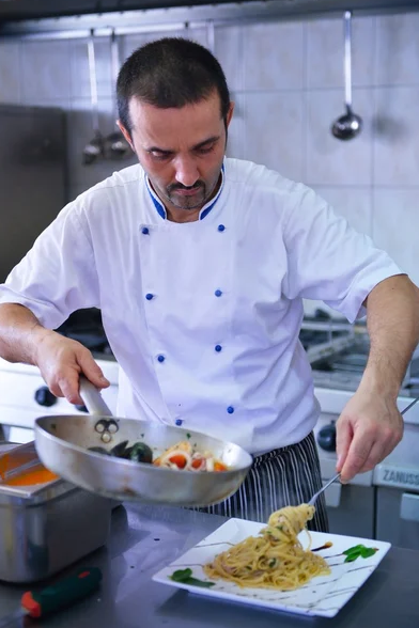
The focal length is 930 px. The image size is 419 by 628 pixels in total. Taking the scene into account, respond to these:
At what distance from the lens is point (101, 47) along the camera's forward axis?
3554 mm

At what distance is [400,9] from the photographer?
2.98m

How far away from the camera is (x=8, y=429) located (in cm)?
318

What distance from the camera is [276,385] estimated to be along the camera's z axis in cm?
200

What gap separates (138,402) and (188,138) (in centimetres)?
64

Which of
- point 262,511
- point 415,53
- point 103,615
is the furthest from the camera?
point 415,53

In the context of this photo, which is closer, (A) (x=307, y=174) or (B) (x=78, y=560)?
(B) (x=78, y=560)

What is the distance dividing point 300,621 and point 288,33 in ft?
7.62

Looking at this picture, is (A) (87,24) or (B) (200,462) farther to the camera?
(A) (87,24)

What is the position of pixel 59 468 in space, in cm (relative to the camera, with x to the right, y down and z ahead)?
(-21, 22, 132)

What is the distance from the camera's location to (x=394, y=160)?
10.1ft

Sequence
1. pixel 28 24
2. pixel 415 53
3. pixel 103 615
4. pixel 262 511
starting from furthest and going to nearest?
pixel 28 24
pixel 415 53
pixel 262 511
pixel 103 615

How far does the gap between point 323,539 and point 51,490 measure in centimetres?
47

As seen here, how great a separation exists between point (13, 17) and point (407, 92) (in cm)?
156

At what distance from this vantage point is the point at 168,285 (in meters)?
2.01

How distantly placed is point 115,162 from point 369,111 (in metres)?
1.03

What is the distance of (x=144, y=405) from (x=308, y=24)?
168cm

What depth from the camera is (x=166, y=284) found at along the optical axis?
79.2 inches

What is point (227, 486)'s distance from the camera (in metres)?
1.30

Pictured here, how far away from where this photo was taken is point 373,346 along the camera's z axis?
1651mm

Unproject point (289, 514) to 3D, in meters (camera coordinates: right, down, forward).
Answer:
(0.13, 0.33, 1.52)

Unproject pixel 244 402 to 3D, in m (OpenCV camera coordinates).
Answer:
(0.07, 0.19, 1.96)

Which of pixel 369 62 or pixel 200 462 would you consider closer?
pixel 200 462
